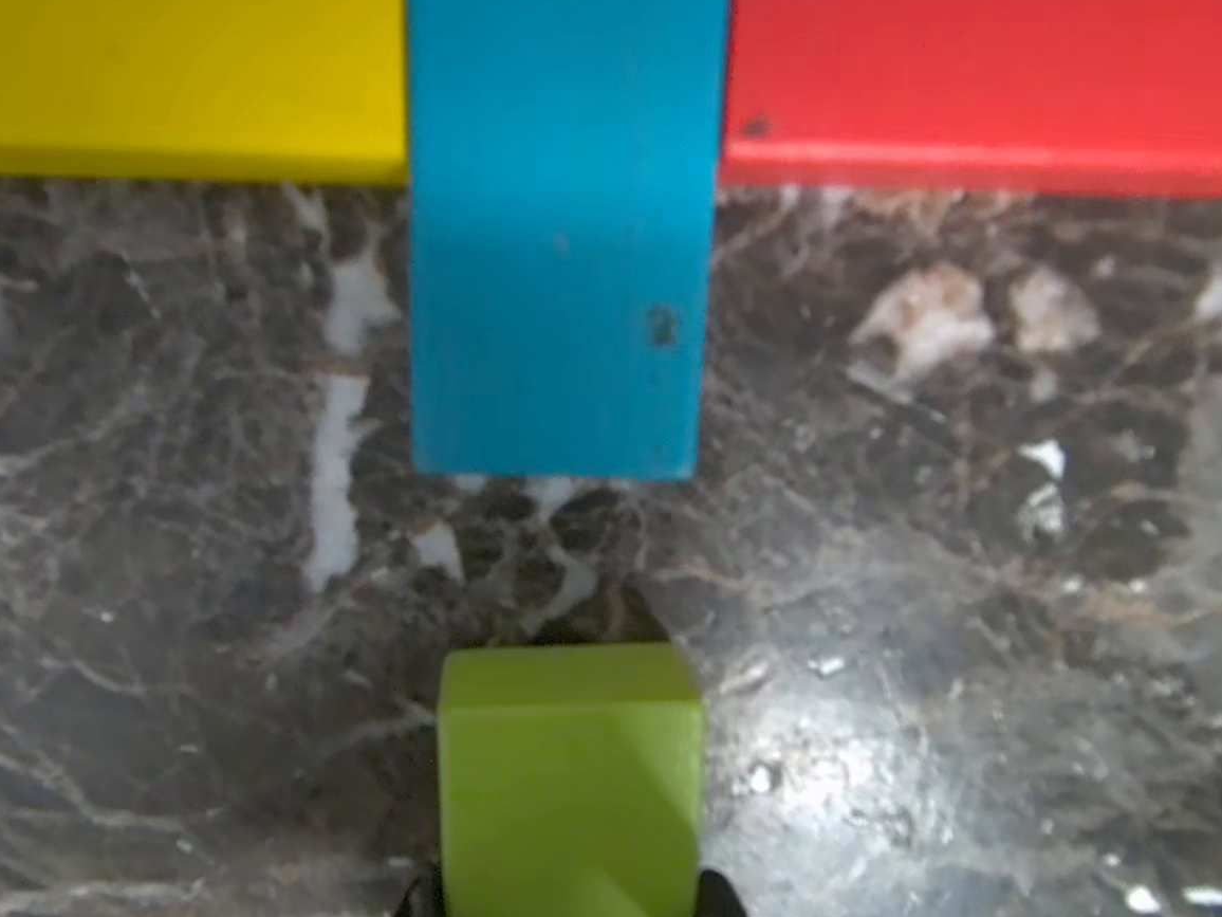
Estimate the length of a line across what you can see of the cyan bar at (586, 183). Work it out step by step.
Actual size ≈ 2.9 cm
Edges: (410, 183), (715, 183)
Apparent size = 715 - 410 = 305 px
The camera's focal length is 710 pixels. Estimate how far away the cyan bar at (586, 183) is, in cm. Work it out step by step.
Depth = focal length × actual size / apparent size = 710 × 2.9 / 305 = 6.8 cm
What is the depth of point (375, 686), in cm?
9.4
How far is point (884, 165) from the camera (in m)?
0.07
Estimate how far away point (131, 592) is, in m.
0.09
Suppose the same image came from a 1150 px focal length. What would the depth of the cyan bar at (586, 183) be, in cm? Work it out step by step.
Depth = focal length × actual size / apparent size = 1150 × 2.9 / 305 = 10.9 cm
